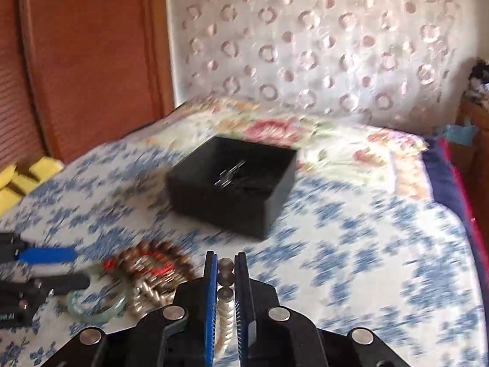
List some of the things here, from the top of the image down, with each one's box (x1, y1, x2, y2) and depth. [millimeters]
1. floral blanket: [130, 97, 432, 200]; 982 mm
2. black open box: [167, 137, 296, 239]; 345 mm

